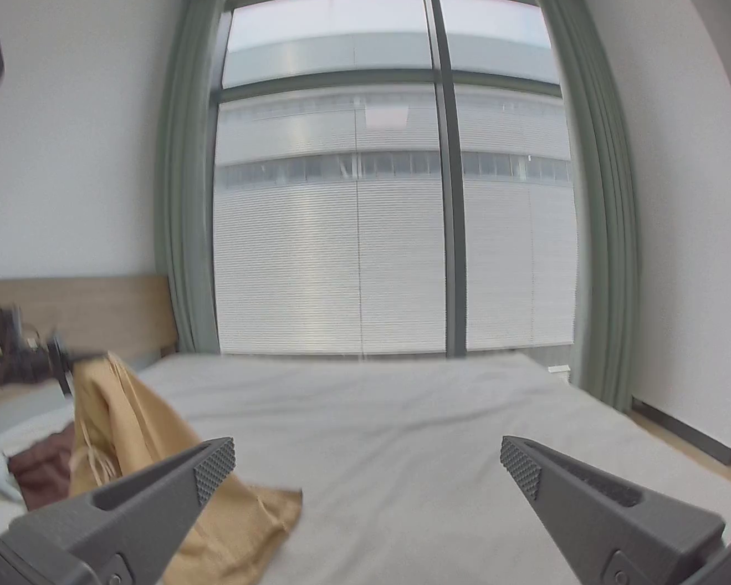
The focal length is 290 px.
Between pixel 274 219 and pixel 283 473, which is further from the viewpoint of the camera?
pixel 274 219

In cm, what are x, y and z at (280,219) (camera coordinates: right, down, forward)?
(-49.2, -42.1, 160.2)

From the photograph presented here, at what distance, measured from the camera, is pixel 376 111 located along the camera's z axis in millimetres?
1553

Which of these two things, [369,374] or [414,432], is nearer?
[414,432]

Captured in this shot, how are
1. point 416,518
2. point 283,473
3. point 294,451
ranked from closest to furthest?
point 416,518, point 283,473, point 294,451

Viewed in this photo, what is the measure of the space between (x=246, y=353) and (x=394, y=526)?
143.5 cm

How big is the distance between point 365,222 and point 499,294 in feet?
2.761

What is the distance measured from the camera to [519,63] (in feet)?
4.615

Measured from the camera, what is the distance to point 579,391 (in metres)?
0.879

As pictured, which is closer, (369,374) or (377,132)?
(369,374)

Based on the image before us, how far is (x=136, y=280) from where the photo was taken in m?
1.227

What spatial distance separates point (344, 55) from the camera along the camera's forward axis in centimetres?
153.3

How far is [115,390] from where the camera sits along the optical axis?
35.1 centimetres

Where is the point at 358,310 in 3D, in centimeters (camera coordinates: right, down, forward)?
(-3.8, 10.0, 161.6)

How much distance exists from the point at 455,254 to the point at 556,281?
62.6 cm

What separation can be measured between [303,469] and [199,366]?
98.6 cm

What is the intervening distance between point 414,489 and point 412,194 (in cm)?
144.0

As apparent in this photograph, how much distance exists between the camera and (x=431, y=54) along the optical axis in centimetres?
148.9

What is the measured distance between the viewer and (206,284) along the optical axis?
149.7 cm

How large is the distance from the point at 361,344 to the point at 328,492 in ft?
3.656

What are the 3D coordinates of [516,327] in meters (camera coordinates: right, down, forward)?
(0.840, 0.192, 1.473)

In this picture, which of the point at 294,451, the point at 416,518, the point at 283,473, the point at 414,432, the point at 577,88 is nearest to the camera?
the point at 416,518

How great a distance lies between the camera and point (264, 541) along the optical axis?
371 millimetres
